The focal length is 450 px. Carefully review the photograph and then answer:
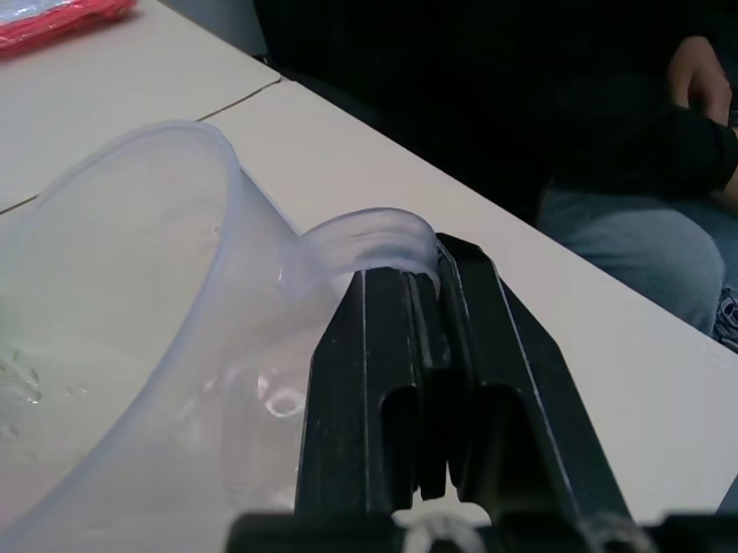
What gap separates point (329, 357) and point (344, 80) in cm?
80.9

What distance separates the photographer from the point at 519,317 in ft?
0.220

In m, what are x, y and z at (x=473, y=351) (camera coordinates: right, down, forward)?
(0.014, 0.011, 0.061)

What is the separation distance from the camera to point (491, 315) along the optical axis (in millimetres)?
66

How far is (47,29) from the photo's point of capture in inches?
17.35

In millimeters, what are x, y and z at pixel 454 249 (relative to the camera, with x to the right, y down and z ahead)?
(15, -4, 81)

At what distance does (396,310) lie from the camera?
0.067 m

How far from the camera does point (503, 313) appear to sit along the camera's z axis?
0.067 m

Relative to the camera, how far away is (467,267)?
7.4 cm

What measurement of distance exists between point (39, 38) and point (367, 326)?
21.73 inches

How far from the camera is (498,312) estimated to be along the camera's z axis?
67 millimetres

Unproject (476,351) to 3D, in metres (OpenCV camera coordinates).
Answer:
(0.015, 0.011, 0.061)

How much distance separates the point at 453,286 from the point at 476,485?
2.9cm

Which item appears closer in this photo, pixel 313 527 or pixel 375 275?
pixel 313 527

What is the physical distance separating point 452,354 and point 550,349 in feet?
0.046

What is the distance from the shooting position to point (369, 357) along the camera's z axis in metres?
0.062

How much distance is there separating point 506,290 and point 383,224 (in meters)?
0.028

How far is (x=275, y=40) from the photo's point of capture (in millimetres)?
841

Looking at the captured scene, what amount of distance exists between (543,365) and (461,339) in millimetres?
12
